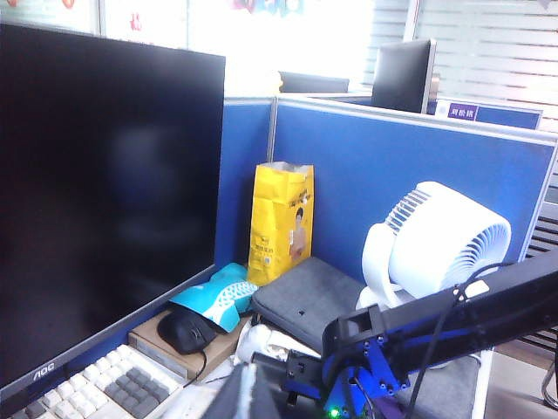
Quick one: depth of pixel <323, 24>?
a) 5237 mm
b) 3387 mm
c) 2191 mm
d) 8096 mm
c
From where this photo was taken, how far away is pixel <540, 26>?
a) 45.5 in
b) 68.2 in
b
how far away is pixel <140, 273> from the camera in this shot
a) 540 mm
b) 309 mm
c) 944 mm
a
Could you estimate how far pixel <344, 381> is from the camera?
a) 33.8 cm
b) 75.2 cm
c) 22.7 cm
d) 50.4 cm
a
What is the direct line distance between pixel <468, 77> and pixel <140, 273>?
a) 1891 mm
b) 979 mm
a
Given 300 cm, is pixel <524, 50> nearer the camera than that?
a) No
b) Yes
b
